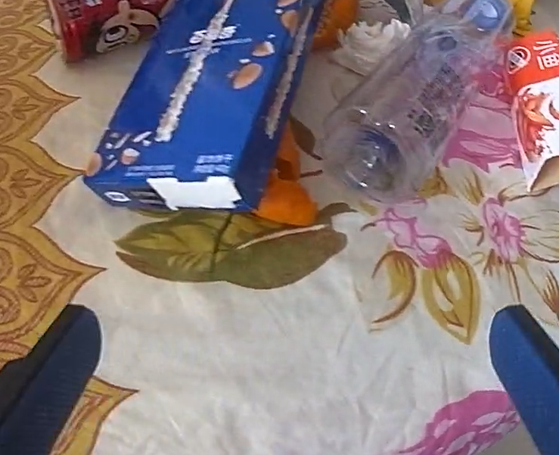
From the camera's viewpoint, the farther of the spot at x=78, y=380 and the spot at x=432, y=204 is the spot at x=432, y=204.
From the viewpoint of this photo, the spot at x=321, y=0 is 25 cm away.
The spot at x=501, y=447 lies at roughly 47 cm from the camera.
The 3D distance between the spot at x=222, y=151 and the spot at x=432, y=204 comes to 13 cm.
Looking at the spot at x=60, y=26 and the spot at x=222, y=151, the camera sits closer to the spot at x=222, y=151.
